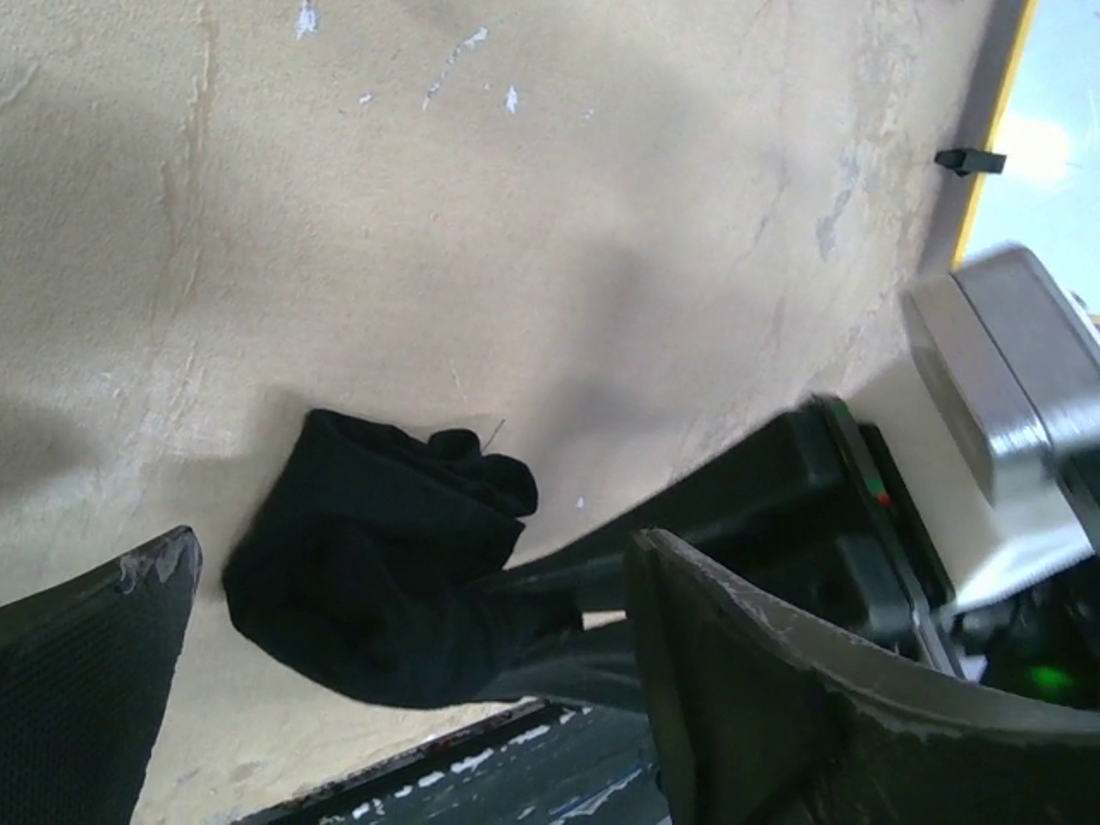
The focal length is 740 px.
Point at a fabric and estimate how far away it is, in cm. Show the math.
Location: (385, 525)
Edges: (272, 490), (549, 642)
Size in pixels = sqrt((549 - 272)^2 + (642 - 490)^2) = 316 px
Real size ≈ 8.7 cm
Distance = focal length * real size / size in pixels = 740 * 8.7 / 316 = 20.4 cm
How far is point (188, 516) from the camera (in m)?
0.183
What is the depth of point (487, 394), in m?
0.248
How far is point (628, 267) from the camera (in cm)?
28.3
